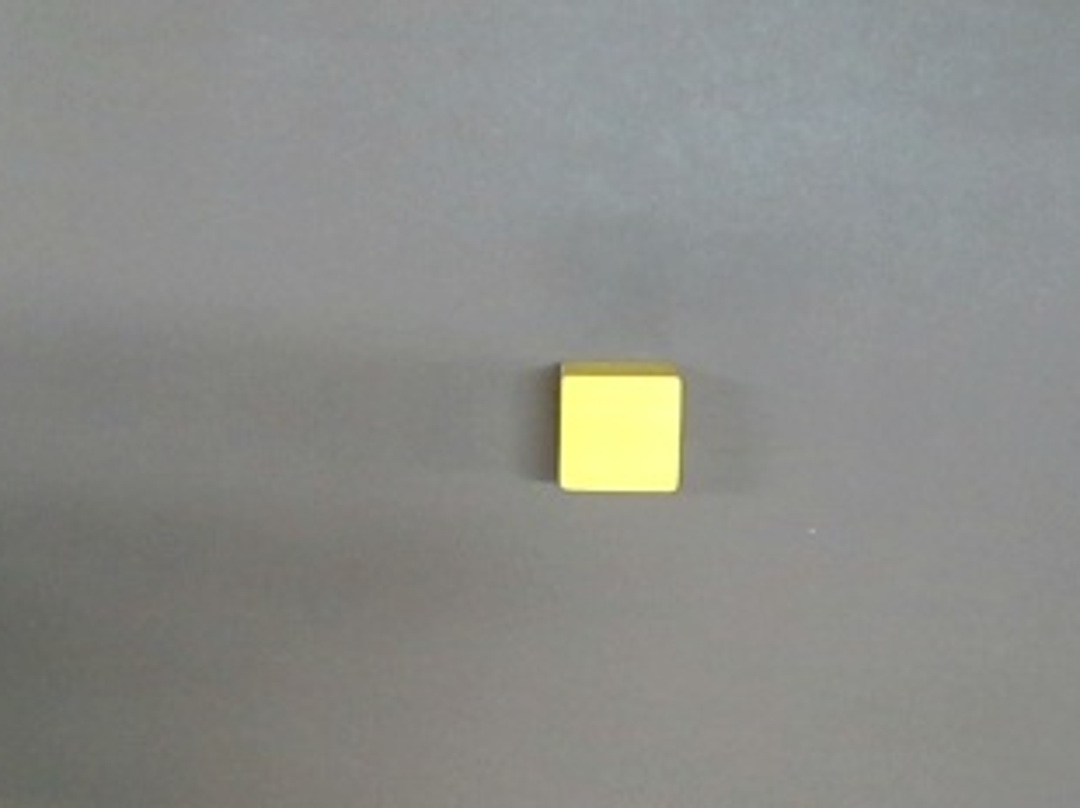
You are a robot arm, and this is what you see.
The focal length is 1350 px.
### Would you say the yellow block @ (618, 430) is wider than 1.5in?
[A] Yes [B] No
[A] Yes

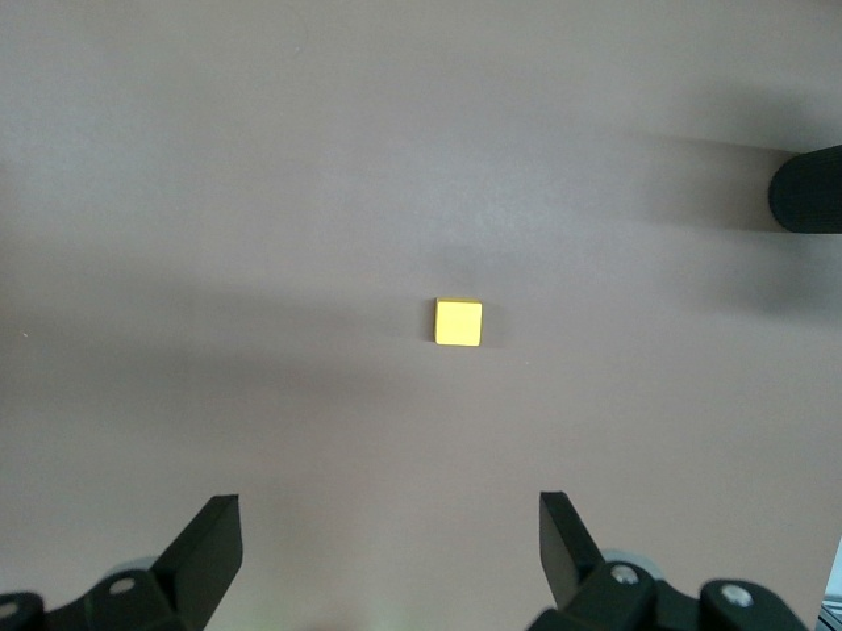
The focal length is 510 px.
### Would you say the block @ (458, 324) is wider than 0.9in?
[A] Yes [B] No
[A] Yes

